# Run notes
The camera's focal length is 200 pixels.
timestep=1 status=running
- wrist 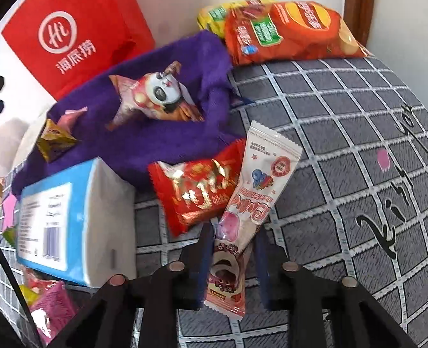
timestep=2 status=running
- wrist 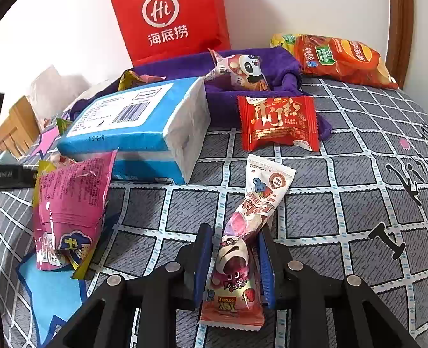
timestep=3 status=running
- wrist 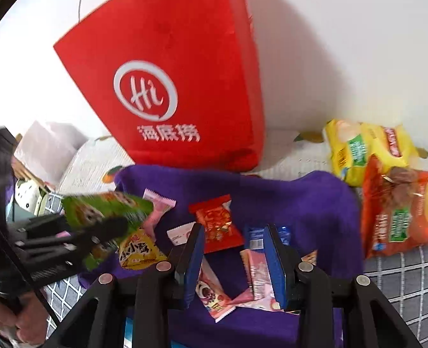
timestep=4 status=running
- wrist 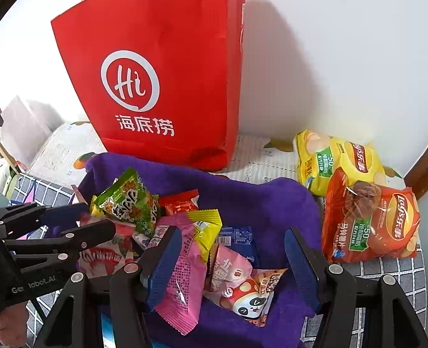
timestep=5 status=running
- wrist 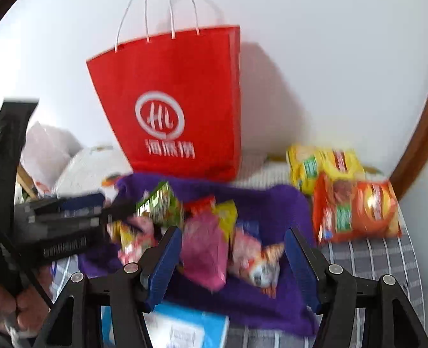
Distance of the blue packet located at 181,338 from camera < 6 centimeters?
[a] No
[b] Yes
a
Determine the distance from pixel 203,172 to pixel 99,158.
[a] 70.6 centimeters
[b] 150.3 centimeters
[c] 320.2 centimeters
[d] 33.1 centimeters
d
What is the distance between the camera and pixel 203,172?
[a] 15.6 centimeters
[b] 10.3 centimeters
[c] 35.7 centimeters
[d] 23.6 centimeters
c
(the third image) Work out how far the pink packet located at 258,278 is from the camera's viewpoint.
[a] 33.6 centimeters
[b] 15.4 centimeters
b
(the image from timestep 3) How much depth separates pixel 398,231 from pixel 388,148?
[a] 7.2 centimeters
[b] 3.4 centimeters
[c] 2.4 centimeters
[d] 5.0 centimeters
d
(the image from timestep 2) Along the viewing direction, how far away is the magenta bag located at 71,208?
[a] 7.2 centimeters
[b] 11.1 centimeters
b
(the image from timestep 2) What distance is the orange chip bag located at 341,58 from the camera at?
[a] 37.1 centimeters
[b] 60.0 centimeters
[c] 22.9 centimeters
c
